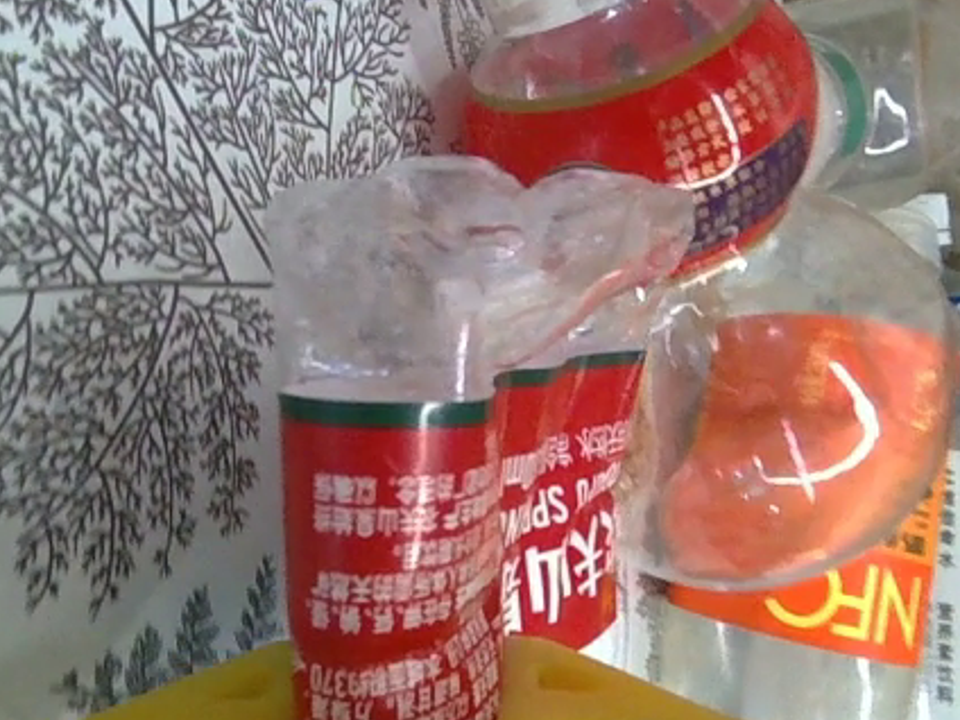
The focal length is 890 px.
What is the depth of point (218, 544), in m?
0.114
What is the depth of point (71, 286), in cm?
9.8
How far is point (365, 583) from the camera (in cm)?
6.5
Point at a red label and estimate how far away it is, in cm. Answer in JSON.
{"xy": [392, 528], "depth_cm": 6.4}
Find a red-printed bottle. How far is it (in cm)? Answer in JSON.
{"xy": [639, 55], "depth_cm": 12.0}
